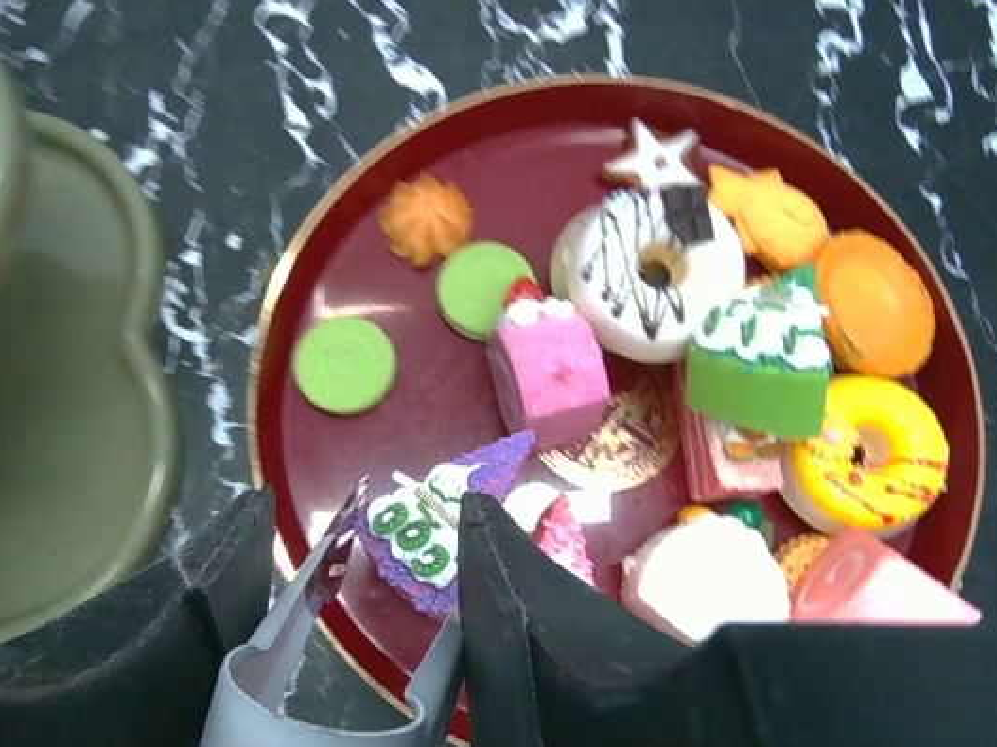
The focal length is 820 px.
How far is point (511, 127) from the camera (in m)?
0.388
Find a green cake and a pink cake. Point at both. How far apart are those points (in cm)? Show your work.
Green cake: pixel (757, 358), depth ~ 28.4 cm
Pink cake: pixel (545, 364), depth ~ 30.4 cm
Gap in the image plane ~ 7.0 cm
Depth gap = 30.4 - 28.4 = 2.0 cm
Straight-line distance = sqrt(gap in the image plane**2 + depth gap**2) = sqrt(7.0**2 + 2.0**2) = 7.3 cm
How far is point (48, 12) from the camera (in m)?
0.418
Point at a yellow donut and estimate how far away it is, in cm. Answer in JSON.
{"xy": [861, 452], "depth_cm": 33.4}
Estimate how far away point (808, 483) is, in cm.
32.4
